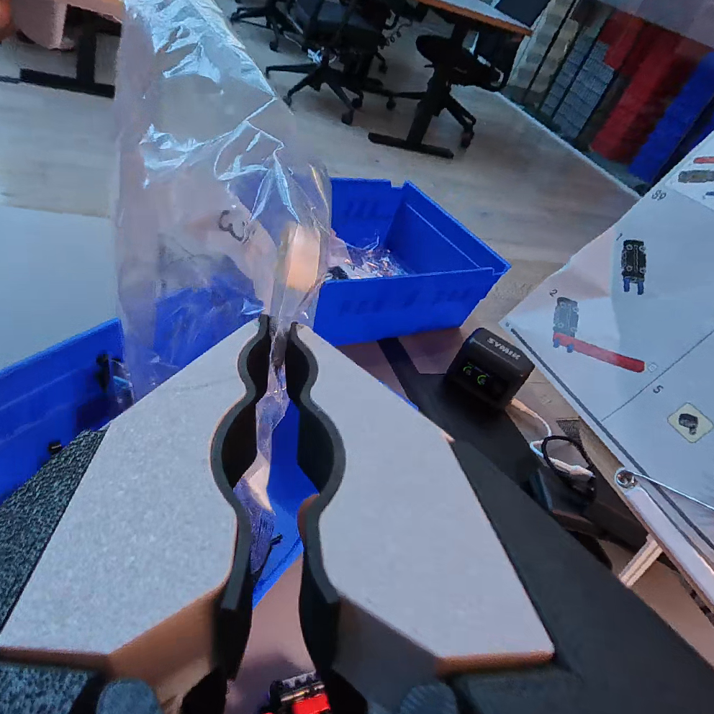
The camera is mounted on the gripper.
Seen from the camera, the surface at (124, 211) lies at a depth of 17.4 cm.
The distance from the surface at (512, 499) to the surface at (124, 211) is 14.5 cm.
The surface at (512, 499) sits 8.7 cm from the camera.
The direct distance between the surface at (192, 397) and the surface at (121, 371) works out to 35.7 cm.
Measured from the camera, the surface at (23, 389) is 35.3 cm away.
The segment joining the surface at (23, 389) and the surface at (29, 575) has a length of 33.9 cm.
